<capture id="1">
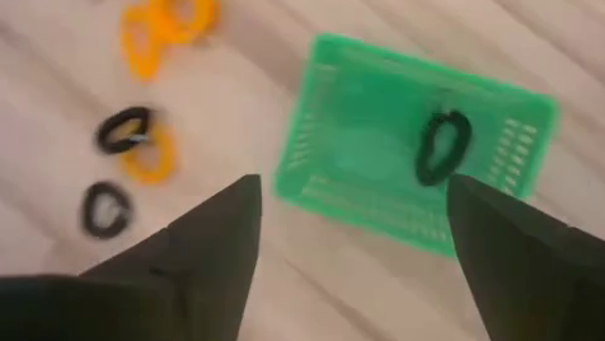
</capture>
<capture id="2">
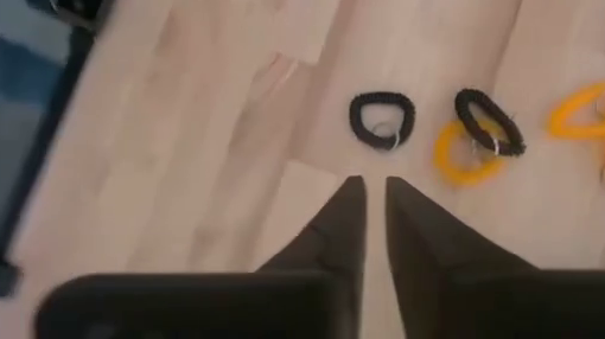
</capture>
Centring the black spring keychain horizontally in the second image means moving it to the left.
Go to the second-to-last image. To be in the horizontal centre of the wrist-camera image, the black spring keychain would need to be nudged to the left.
